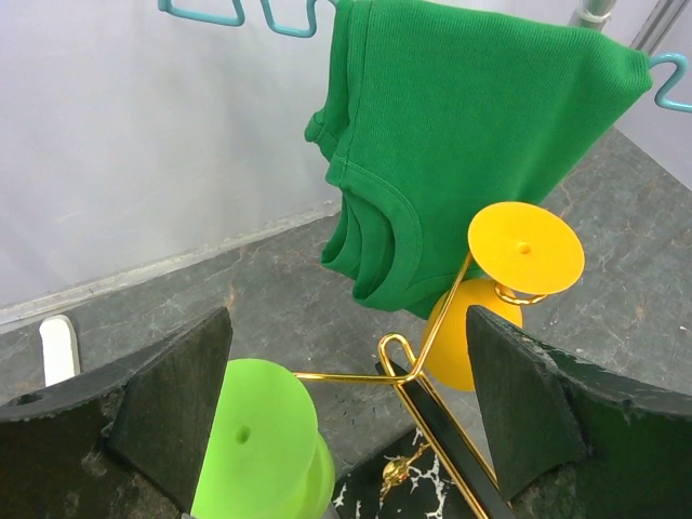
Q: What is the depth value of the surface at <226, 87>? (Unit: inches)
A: Roughly 16.1 in from the viewpoint.
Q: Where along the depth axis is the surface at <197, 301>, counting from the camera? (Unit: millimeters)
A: Roughly 552 mm.
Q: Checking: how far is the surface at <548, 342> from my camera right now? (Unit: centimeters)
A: Roughly 55.0 cm from the viewpoint.
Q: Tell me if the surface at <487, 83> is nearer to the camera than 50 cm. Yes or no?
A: yes
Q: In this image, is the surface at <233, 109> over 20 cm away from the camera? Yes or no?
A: yes
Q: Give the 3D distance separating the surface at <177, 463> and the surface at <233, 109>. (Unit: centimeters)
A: About 39.4 cm apart.
